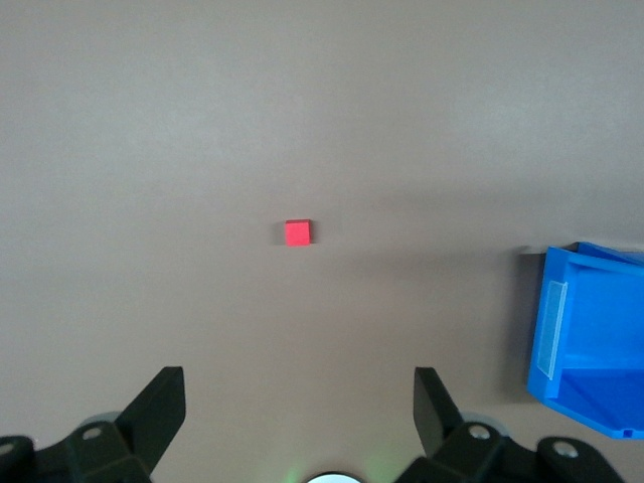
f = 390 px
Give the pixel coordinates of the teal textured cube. The camera can't see the teal textured cube from here.
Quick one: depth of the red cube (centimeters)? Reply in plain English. From the viewpoint of this photo, the red cube is 57.8 centimetres away.
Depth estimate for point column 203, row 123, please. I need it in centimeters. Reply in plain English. The distance from the camera to point column 203, row 123 is 56.7 centimetres.
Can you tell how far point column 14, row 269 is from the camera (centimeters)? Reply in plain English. Seen from the camera, point column 14, row 269 lies at a depth of 61.8 centimetres.
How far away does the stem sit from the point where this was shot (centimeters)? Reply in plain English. I can't answer that: there isn't a stem in the photo.
